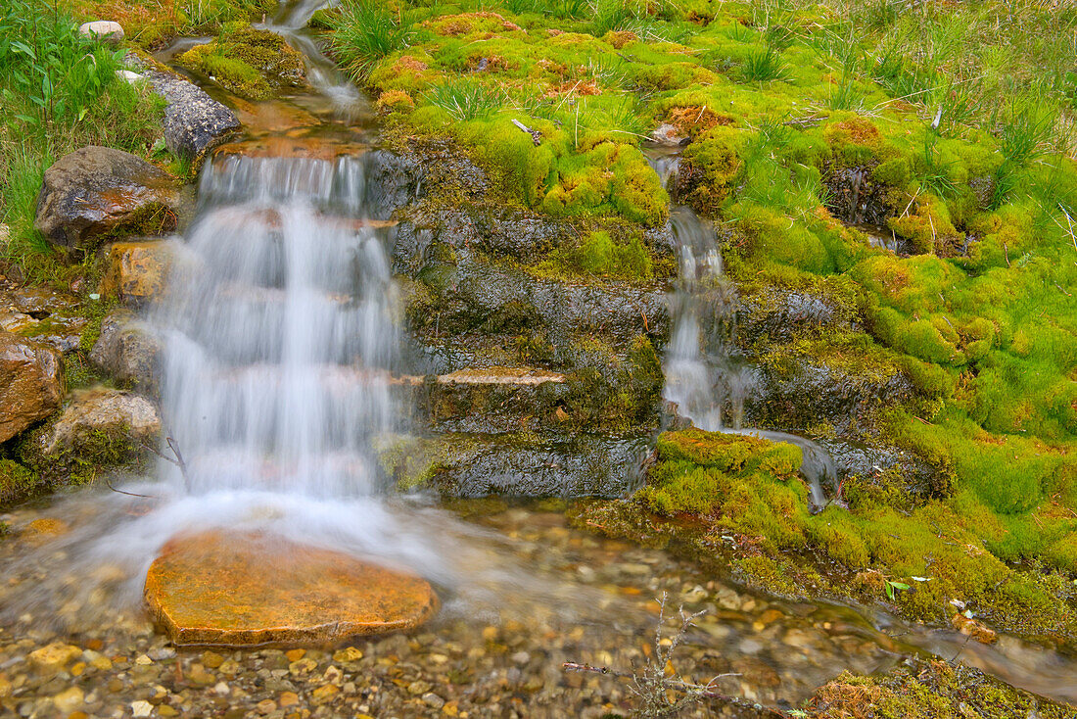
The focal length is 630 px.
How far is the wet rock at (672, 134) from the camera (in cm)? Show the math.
Endpoints: (650, 132), (689, 141)
Actual size ≈ 40.0 cm
Size in the image = √((689 − 650)² + (141 − 132)²) = 40 px
Distance from the camera = focal length × actual size / size in the image = 630 × 40.0 / 40 = 630.0 cm
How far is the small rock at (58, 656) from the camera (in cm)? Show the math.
Endpoints: (34, 665), (77, 646)
Actual size ≈ 22.8 cm
Size in the image = √((77 − 34)² + (665 − 646)²) = 47 px
Distance from the camera = focal length × actual size / size in the image = 630 × 22.8 / 47 = 305.6 cm
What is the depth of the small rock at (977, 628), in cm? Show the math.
Endpoints: (952, 617), (996, 640)
Actual size ≈ 27.9 cm
Size in the image = √((996 − 952)² + (640 − 617)²) = 50 px
Distance from the camera = focal length × actual size / size in the image = 630 × 27.9 / 50 = 351.5 cm
